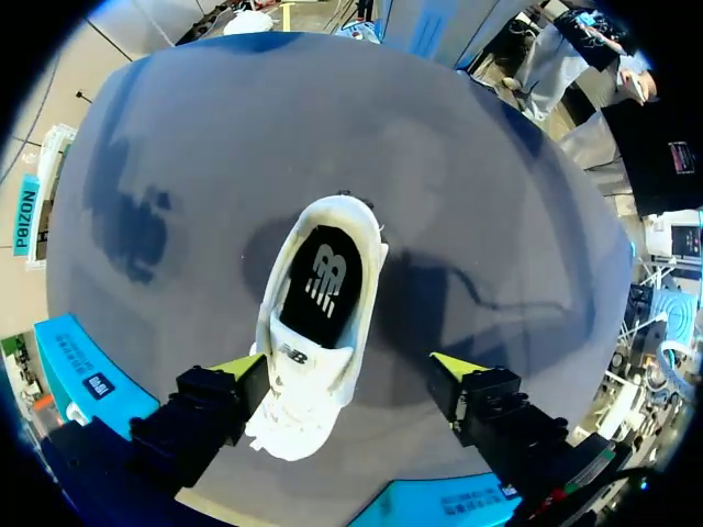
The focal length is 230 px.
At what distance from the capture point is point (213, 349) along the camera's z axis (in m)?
0.238

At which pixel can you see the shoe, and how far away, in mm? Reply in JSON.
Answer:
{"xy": [313, 363], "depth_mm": 138}

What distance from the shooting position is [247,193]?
231 mm

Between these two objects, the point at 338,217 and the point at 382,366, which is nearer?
the point at 338,217

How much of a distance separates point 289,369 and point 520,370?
331 mm

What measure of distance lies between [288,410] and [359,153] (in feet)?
0.860

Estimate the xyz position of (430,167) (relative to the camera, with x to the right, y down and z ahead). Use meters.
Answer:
(0.092, -0.116, 0.237)

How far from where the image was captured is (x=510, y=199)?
0.797 ft

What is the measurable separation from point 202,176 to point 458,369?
0.309 metres

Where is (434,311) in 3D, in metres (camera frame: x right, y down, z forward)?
(0.095, 0.047, 0.246)

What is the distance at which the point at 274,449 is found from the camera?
19.0cm

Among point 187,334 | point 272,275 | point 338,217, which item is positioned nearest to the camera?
point 338,217

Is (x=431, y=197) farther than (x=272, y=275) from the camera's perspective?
Yes

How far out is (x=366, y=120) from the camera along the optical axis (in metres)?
0.231

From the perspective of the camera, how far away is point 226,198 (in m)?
0.230

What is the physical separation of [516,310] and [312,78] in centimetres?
41.0

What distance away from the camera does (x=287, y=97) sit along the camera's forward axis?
0.225m

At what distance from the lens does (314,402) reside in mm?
154
